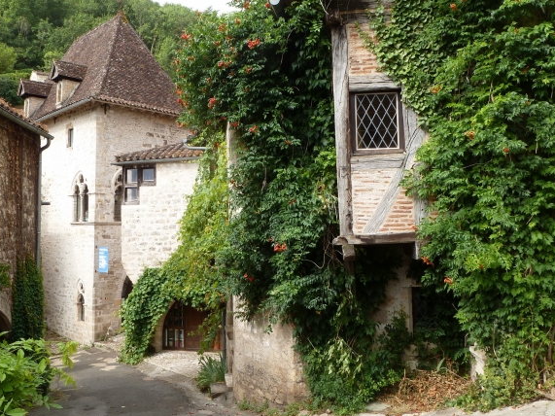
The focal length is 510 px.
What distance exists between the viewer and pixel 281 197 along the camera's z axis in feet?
24.1

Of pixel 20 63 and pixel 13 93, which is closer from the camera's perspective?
pixel 13 93

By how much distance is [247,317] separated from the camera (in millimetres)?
8264

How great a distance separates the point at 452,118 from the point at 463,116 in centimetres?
13

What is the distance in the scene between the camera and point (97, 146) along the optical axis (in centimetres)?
1720

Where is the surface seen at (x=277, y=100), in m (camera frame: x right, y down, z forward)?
(0.00, -1.58, 7.48)

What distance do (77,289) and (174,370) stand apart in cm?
671

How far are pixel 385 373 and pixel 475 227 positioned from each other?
2646 millimetres

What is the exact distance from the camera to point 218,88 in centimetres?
774

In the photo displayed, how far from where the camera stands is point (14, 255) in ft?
31.4

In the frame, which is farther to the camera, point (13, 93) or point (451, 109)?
point (13, 93)

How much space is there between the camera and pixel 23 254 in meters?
9.95

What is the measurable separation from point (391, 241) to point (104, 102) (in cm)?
1305

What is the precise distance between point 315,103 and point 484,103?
2350 millimetres

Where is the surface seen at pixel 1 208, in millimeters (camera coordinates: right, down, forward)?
(-5041, 12, 9072)

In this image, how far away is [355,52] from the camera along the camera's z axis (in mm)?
6967

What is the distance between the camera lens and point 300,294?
7237 millimetres

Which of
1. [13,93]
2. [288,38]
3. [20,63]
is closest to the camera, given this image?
[288,38]

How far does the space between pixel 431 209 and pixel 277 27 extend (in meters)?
3.31

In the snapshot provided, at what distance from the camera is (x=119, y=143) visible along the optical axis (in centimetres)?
1770

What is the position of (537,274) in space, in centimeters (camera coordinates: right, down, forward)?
(297, 75, 606)

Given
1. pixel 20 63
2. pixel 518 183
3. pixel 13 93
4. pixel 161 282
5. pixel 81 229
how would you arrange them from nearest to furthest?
pixel 518 183, pixel 161 282, pixel 81 229, pixel 13 93, pixel 20 63

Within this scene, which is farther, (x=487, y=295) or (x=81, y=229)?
(x=81, y=229)
